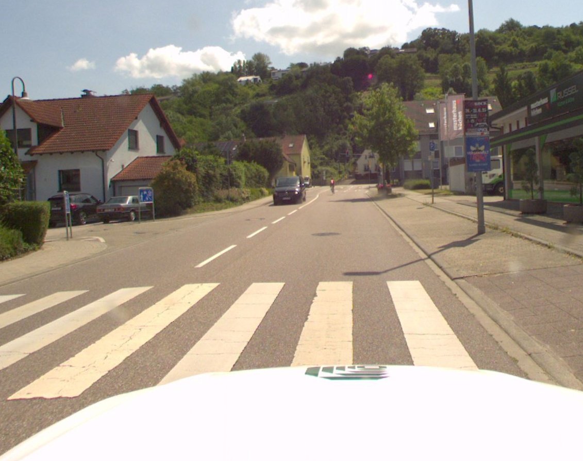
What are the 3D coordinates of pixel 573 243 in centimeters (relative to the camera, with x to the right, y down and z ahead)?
(515, 24, 872)

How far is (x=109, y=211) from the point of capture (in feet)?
88.1

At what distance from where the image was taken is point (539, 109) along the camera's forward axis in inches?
562

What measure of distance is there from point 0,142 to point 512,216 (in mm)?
14255

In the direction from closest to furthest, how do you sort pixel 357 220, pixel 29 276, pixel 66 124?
pixel 29 276
pixel 357 220
pixel 66 124

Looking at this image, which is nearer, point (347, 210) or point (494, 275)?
point (494, 275)

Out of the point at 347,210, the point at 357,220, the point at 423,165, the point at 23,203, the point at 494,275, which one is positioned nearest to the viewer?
the point at 494,275

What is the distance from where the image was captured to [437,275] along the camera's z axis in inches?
303

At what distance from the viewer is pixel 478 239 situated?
1094 cm

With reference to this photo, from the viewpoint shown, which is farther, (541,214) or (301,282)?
(541,214)

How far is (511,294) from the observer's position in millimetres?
6171

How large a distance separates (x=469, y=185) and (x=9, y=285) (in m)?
30.3

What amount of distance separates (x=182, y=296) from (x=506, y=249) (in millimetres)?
5969

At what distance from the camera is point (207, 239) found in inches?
556

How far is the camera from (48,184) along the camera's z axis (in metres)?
31.9

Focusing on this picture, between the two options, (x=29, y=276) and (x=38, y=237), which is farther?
(x=38, y=237)

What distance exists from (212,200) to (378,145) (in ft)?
41.3

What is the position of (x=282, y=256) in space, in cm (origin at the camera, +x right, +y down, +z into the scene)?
(-13, 48, 1016)

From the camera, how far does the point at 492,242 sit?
1019 cm

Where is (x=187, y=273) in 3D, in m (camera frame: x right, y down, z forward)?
(-1.71, 0.68, 8.82)

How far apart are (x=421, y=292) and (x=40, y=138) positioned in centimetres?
3131

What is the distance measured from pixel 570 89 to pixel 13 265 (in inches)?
544

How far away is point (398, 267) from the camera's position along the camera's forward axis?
28.0 feet
